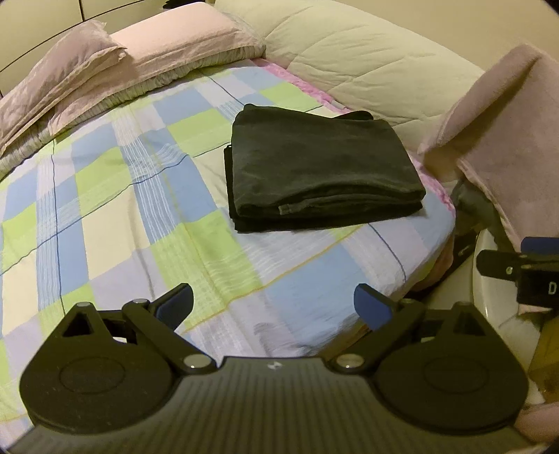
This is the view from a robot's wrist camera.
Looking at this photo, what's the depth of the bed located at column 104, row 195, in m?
0.503
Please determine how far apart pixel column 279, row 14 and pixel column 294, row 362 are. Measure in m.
0.994
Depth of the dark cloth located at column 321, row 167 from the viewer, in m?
0.461
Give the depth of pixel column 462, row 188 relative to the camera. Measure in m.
0.463
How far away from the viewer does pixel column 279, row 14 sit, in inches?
26.3
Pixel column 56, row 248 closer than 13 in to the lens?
no
